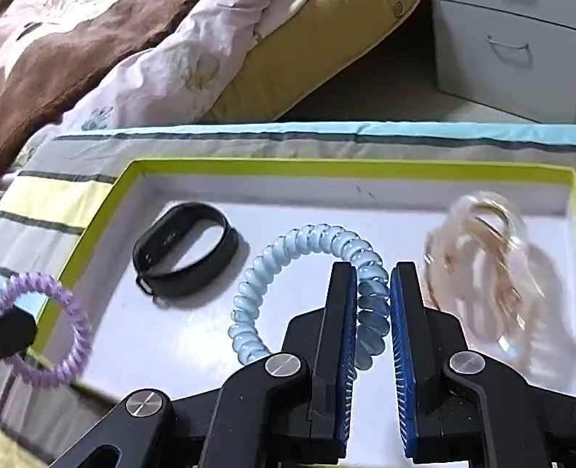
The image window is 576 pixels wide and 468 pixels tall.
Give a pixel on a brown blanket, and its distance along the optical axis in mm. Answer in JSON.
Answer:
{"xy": [44, 25], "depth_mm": 827}

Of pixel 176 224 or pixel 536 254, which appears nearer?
pixel 536 254

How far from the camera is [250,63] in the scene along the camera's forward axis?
710 mm

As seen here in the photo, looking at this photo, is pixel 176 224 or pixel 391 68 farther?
pixel 391 68

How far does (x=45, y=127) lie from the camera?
0.56m

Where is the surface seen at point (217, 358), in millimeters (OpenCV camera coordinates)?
(-38, 65, 226)

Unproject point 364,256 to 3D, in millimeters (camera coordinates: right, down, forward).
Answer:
(23, 7, 132)

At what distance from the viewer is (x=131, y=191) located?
299mm

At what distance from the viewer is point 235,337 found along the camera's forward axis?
139 millimetres

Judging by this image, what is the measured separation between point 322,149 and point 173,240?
0.378 feet

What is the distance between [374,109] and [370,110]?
0.038 ft

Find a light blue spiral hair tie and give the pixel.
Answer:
[256, 295]

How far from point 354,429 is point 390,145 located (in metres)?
0.18

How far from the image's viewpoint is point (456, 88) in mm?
1024

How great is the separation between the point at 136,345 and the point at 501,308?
0.19m

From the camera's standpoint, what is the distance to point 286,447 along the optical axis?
0.07 meters

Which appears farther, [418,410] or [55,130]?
[55,130]

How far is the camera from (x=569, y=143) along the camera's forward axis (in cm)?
24.3

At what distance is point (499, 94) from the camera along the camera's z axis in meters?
0.94
